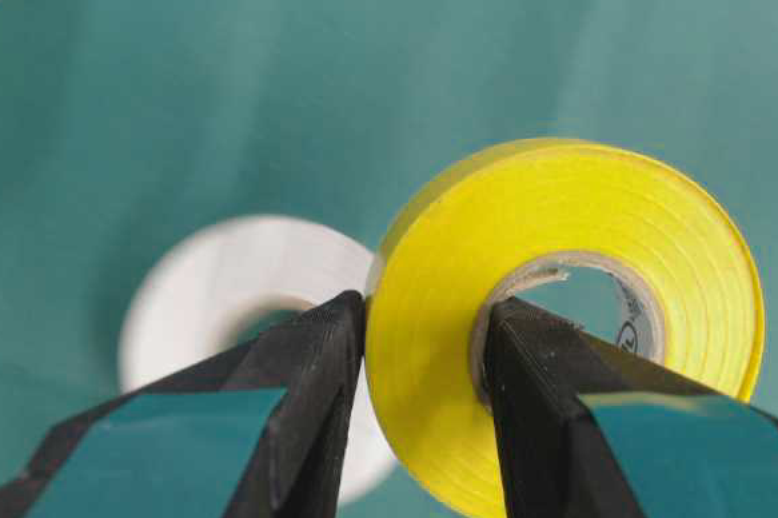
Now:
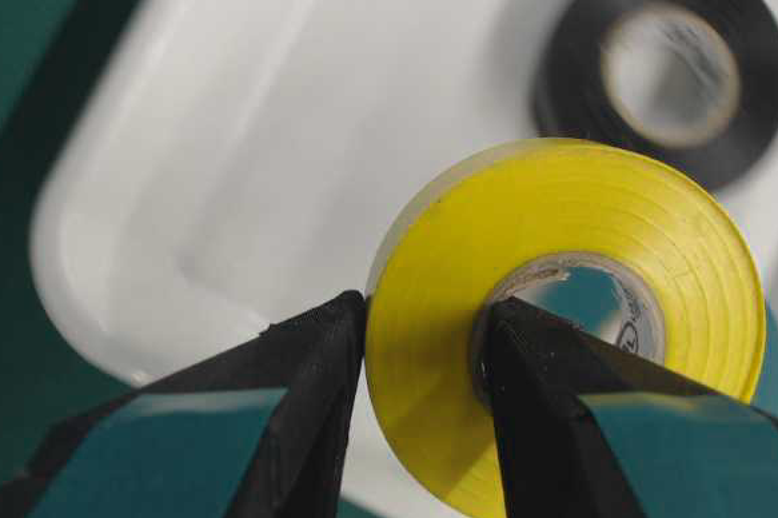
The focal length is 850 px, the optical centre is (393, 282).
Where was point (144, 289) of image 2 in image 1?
out of view
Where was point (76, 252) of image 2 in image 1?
out of view
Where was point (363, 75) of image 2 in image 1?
out of view
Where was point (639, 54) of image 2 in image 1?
out of view
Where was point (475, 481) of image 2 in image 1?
moved
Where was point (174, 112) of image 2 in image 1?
out of view
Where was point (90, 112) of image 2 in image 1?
out of view
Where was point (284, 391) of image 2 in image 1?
on the gripper
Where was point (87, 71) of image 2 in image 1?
out of view
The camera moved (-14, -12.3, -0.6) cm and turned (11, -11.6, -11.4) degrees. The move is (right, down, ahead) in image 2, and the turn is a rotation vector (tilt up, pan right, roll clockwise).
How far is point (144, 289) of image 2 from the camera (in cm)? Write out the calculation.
Same point in image 1: out of view, so can't triangulate
Estimated depth ≈ 22.7 cm
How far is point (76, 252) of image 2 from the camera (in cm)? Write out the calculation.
Same point in image 1: out of view, so can't triangulate
Estimated depth ≈ 20.7 cm
